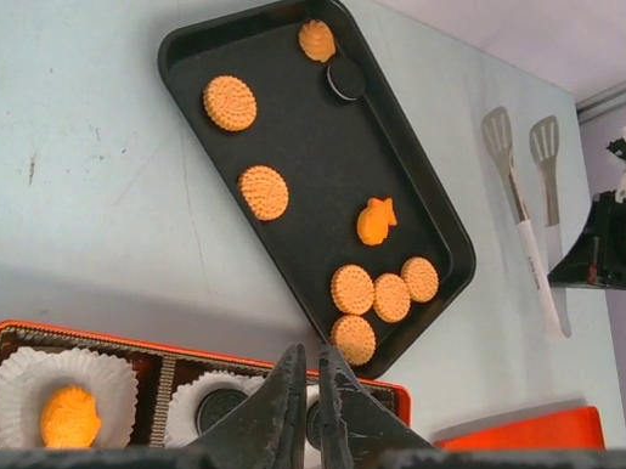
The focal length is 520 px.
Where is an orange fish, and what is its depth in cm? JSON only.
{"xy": [377, 218], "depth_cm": 52.3}
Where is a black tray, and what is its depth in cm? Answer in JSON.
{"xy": [342, 148], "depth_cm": 53.1}
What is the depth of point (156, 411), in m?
0.337
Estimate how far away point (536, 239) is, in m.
0.701
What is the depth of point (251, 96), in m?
0.462
